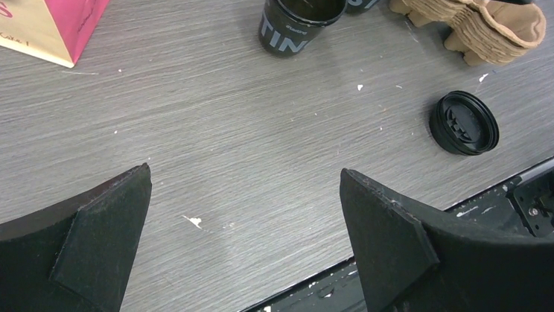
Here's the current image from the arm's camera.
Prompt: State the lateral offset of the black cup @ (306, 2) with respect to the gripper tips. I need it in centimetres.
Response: right by 7.2 cm

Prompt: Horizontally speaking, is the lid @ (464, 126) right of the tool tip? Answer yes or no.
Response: yes

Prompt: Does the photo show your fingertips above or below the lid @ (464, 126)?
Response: below

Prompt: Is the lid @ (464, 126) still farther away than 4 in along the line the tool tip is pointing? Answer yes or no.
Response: yes

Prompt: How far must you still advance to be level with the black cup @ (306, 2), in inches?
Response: 11.6 in

